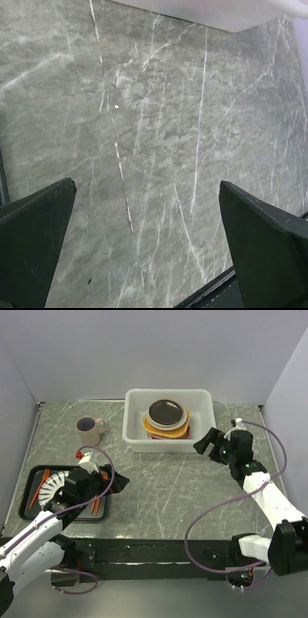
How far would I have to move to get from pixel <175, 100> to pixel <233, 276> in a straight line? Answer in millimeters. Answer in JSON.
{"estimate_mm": 283}

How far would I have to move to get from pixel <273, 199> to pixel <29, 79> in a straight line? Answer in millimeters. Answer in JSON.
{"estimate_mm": 462}

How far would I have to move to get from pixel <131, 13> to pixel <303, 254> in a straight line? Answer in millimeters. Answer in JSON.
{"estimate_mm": 340}

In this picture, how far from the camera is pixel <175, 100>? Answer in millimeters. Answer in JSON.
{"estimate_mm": 353}

